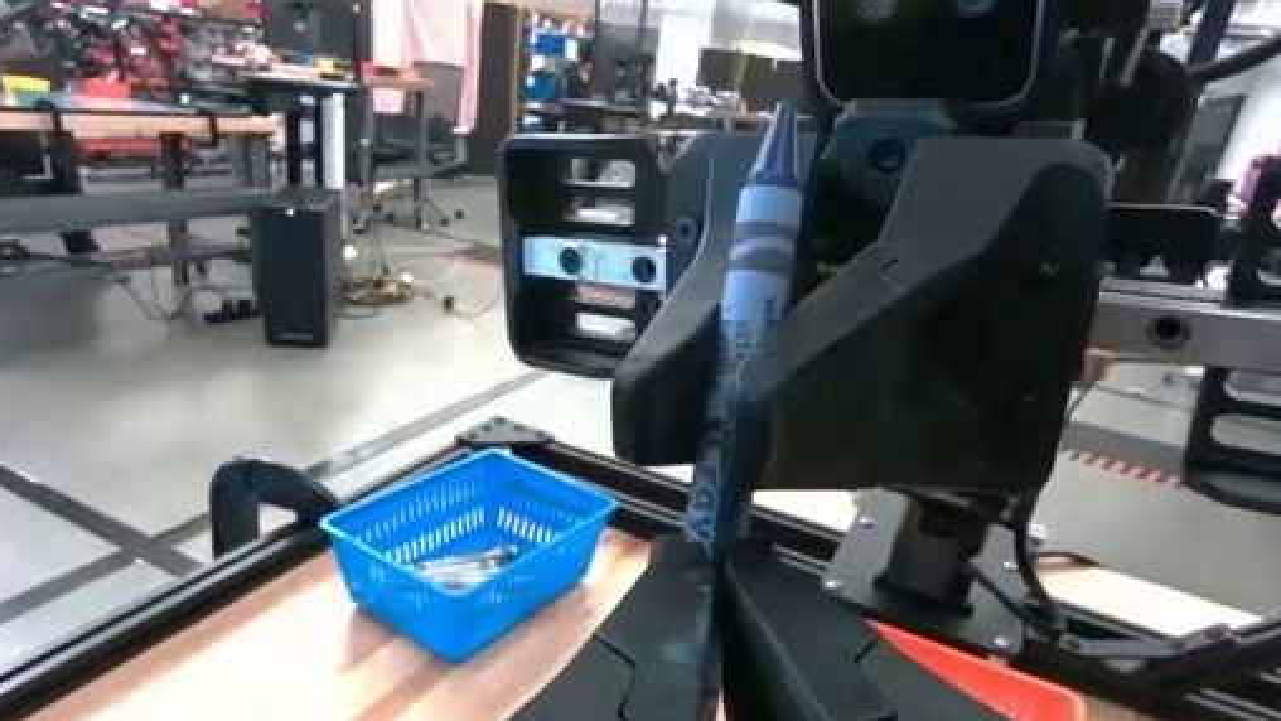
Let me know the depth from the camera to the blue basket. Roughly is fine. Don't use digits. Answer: fifty-nine centimetres
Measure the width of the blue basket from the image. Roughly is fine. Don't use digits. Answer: seventeen centimetres
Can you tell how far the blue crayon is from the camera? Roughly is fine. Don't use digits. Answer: eleven centimetres
